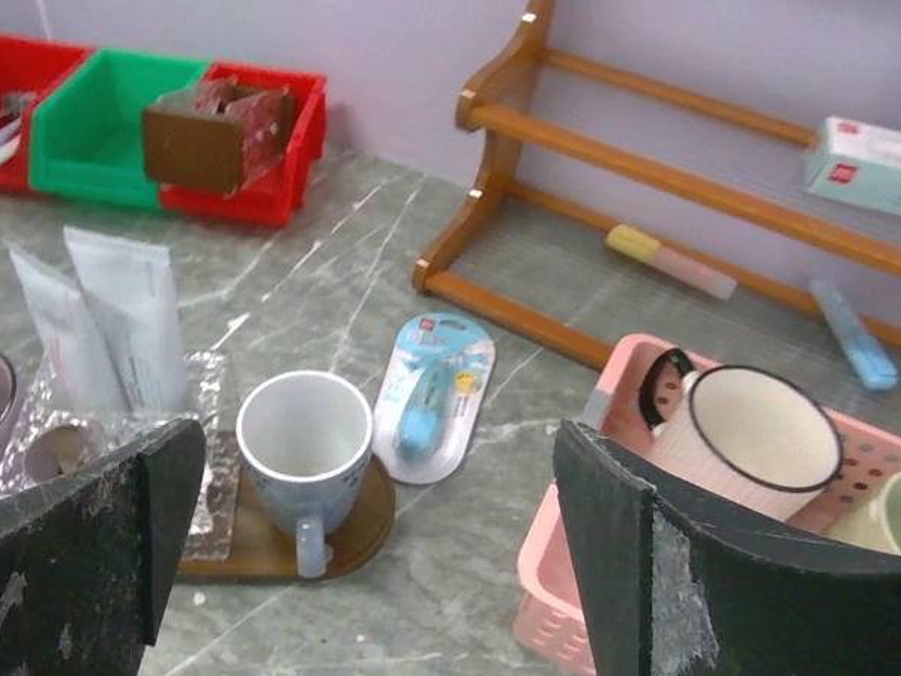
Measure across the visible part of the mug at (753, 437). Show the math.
True span ≈ 12.4 cm
Edges: (639, 388), (835, 473)
Apparent span = √((835 - 639)² + (473 - 388)²) = 214 px
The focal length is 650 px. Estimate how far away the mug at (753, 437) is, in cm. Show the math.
Depth = focal length · true span / apparent span = 650 · 12.4 / 214 = 37.7 cm
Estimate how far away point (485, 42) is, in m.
0.586
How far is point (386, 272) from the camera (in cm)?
58.6
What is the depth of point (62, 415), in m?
0.332
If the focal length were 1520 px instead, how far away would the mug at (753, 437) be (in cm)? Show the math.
Depth = focal length · true span / apparent span = 1520 · 12.4 / 214 = 88.1 cm
